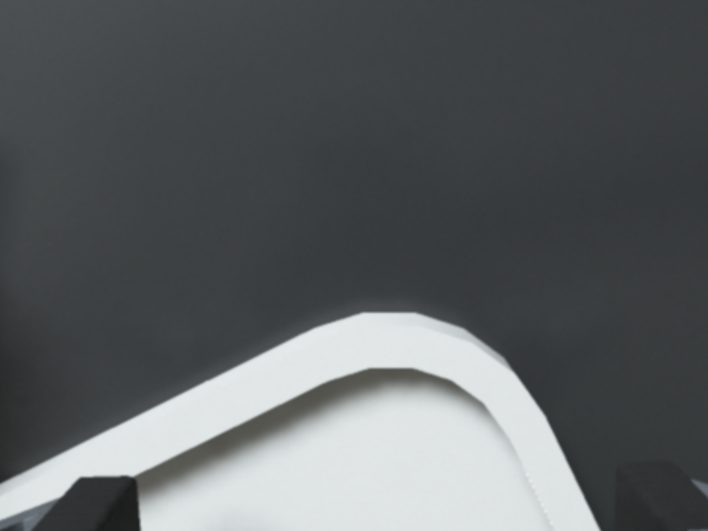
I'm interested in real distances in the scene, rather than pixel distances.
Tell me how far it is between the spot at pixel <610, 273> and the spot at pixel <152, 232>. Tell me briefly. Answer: Looks like 85 mm.
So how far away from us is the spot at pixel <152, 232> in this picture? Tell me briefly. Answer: 134 mm or so.
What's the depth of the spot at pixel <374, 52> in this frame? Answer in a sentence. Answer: It's about 129 mm away.
